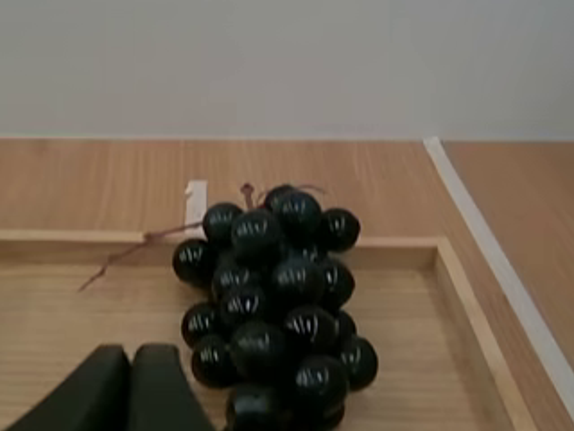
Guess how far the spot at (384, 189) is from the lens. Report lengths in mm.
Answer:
The camera is 444mm from the spot at (384, 189).
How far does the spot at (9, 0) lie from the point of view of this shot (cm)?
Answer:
I'd say 42.0cm.
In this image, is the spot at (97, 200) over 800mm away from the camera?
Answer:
Nope.
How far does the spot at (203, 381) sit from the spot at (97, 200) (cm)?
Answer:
Around 19.1cm.
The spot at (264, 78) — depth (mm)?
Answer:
I'd estimate 465mm.
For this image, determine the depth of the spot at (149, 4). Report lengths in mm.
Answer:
Approximately 429mm.
